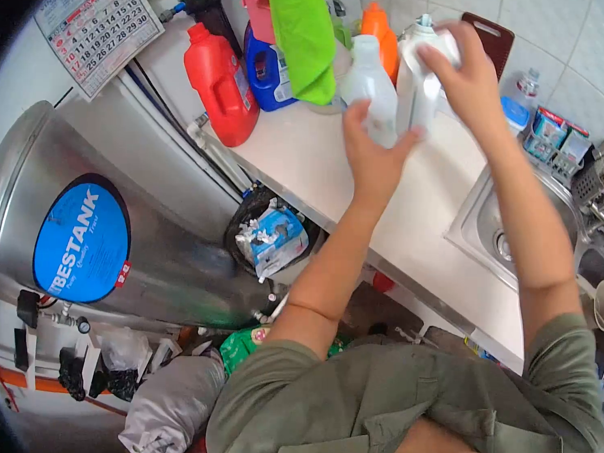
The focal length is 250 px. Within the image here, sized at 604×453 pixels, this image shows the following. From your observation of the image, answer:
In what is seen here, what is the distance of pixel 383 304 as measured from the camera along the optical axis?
46.12 inches

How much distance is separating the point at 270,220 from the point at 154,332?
901 millimetres

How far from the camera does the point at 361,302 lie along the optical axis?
3.886ft

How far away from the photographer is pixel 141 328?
1038 millimetres

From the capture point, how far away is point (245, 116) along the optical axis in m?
0.651

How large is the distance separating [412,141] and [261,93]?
0.572 m

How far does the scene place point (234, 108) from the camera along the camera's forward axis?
61.1 centimetres

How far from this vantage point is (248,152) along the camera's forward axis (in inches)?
30.32

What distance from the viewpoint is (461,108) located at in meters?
0.183

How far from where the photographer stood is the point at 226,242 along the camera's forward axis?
1.019 meters

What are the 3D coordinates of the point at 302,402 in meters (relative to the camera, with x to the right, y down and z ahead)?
(-0.006, 0.154, 0.180)

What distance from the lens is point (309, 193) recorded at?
797mm

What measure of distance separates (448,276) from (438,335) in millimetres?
848

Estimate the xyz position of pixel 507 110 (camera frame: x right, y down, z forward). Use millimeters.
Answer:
(512, -318, 429)

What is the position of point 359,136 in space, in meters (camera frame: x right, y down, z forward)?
(0.066, -0.109, 0.280)
